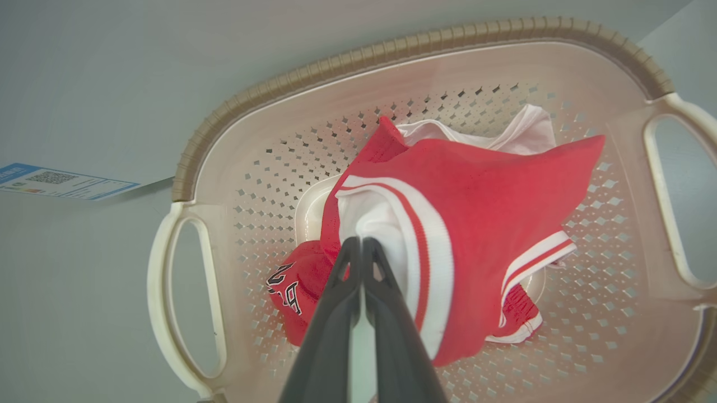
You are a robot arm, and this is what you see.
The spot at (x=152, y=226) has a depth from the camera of 24 cm.
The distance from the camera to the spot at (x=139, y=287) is 23 cm.
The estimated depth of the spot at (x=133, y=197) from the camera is 23 cm.
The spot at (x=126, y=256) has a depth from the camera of 24 cm.
